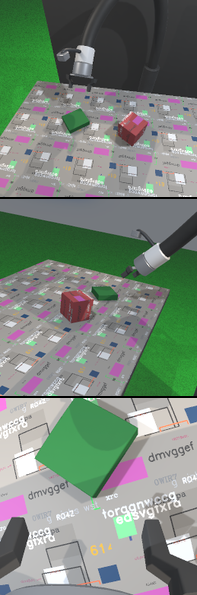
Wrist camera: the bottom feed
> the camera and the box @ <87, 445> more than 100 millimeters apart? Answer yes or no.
Yes.
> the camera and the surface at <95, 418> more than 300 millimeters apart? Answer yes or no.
No.
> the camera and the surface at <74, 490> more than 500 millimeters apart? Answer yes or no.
No.
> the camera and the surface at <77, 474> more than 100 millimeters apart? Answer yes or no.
Yes.
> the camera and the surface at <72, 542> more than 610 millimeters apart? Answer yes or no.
No.
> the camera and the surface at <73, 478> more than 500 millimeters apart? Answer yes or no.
No.
